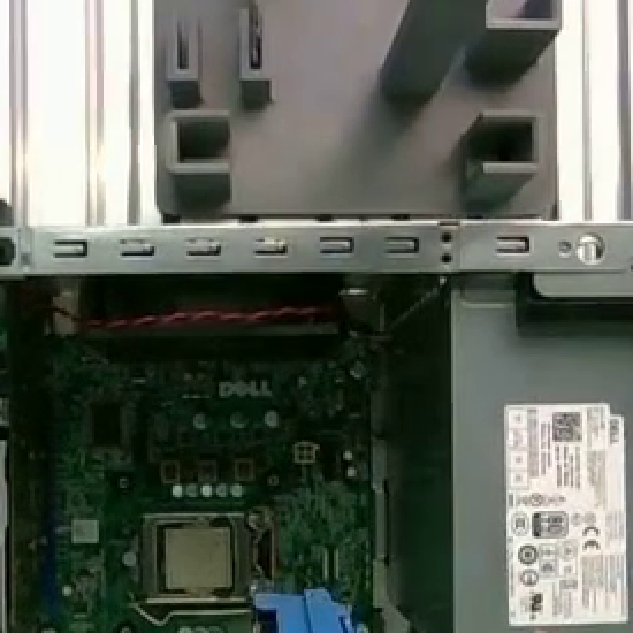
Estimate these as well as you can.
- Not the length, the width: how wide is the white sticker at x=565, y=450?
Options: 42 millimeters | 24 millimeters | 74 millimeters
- 42 millimeters
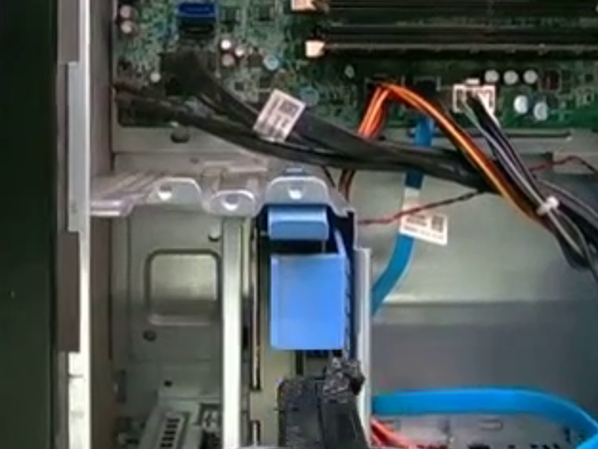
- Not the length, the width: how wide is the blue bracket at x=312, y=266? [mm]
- 23 millimeters
